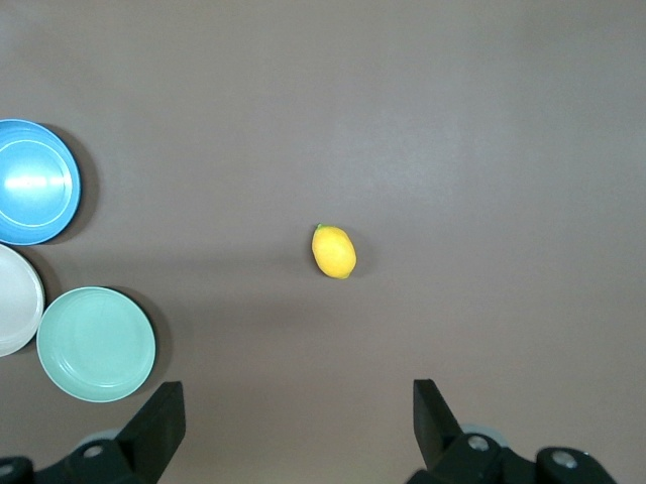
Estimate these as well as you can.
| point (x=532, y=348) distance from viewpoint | 635 mm |
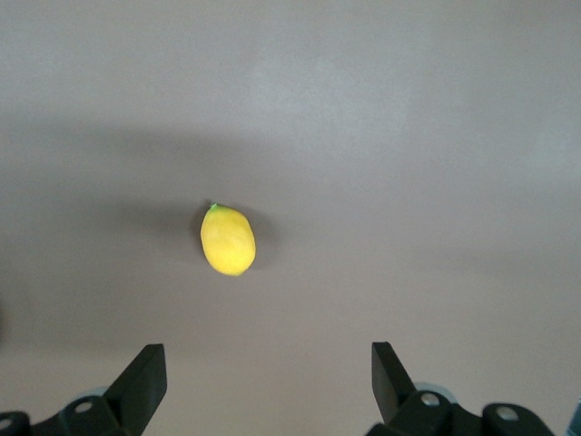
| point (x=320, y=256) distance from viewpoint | 469 mm |
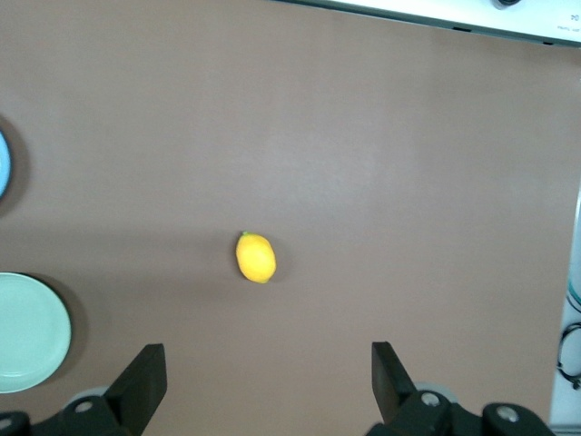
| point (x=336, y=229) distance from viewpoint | 630 mm |
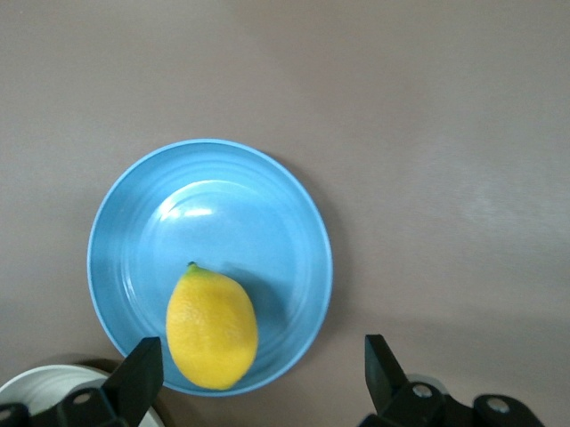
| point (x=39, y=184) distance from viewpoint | 317 mm |
